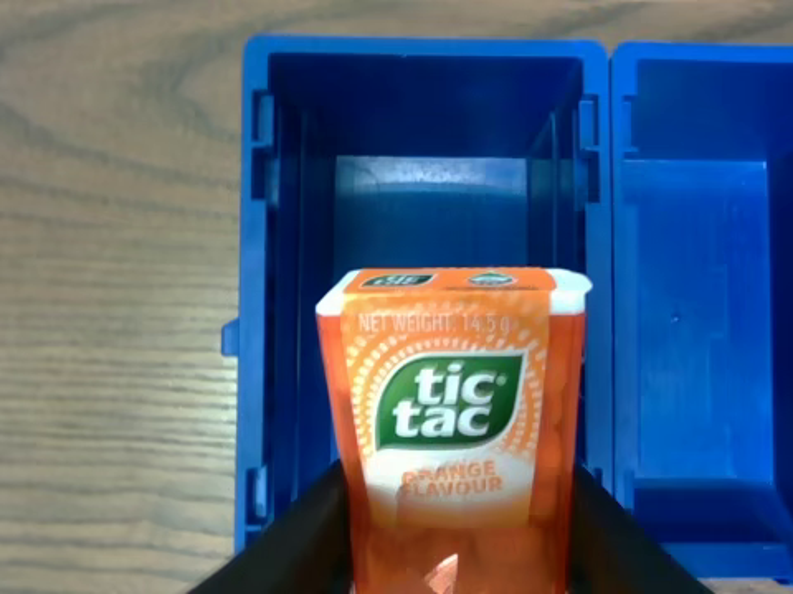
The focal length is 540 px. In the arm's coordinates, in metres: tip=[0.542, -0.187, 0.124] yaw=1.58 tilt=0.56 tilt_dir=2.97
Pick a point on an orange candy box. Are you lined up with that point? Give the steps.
Orange candy box: pixel (460, 419)
Spot straight below the gripper: (449, 496)
Gap right in the image ≈ 0.000 m
Gap up in the image ≈ 0.017 m
Image right, in the arm's axes = (cos(yaw), sin(yaw)) = (cos(1.58), sin(1.58)) = (-0.009, 1.000)
Image up, in the arm's axes = (-sin(yaw), cos(yaw)) = (-1.000, -0.009)
Move = gap right × image right + gap up × image up = 0.000 × (-0.009, 1.000) + 0.017 × (-1.000, -0.009) = (-0.017, 0.000) m
Target = tip + move = (0.542, -0.187) + (-0.017, 0.000) = (0.525, -0.187) m
Length of the move = √((-0.017)² + 0.000²) = 0.017 m
Lined up (within 0.02 m)? 0.017 < 0.02, so yes
